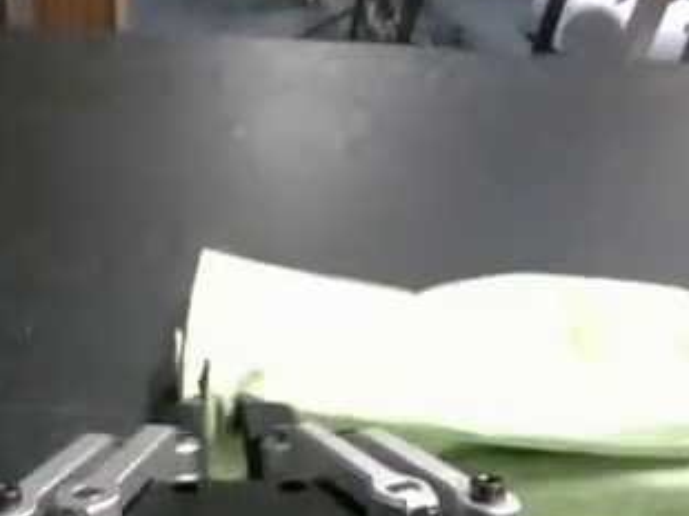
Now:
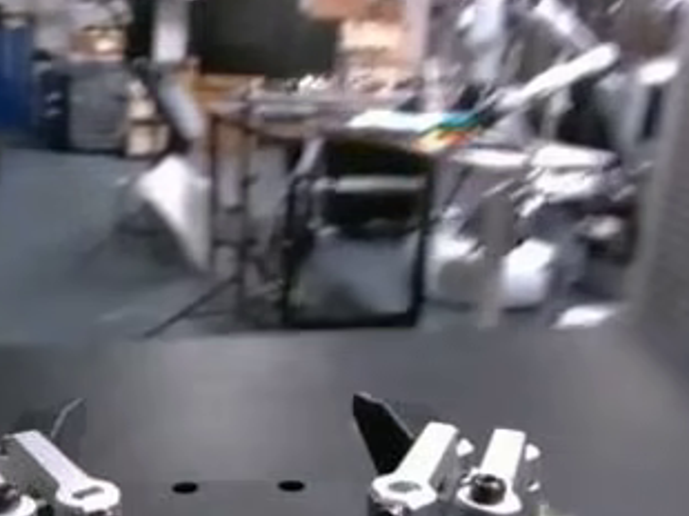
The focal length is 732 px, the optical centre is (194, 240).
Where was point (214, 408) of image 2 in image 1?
[439, 109]
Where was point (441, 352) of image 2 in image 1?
[655, 81]
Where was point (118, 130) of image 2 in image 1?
out of view
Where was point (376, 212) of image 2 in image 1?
out of view
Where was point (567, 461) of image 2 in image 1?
out of view
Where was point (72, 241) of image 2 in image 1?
out of view
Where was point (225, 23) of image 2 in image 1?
out of view
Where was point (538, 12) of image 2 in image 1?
out of view
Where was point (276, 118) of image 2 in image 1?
out of view
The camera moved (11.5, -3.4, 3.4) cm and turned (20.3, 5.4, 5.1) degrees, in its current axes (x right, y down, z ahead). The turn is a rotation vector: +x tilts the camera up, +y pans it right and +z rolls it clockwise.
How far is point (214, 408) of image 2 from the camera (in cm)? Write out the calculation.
Match in image 1: (439, 109)
Lens distortion: small
Without the rotation = (439, 109) rotated by (-20.3, -5.4, -5.1) degrees = (362, 353)
Shift in x = 362 − 214 = 148 px
Pixels from centre = 362 − 194 = 168 px
Depth = (focal length × move right − pixels from centre × move ahead) ÷ shift = (732 × 11.5 − 168 × 3.4) ÷ 148 = (8418 − 571.2) ÷ 148 = 7846.8 ÷ 148 = 53.0 cm
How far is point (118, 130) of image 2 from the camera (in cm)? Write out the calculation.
Match in image 1: out of view, so can't triangulate
Depth by eye ≈ 641.0 cm
